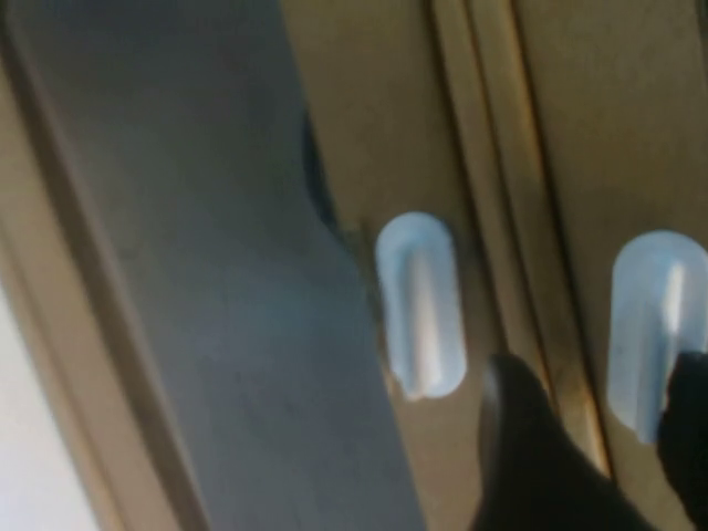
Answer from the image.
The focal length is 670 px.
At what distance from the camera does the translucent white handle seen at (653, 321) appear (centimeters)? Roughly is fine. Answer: 11 centimeters
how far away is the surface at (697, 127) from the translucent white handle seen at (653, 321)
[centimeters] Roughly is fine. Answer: 3 centimeters
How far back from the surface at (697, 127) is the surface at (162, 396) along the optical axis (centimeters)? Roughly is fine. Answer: 8 centimeters
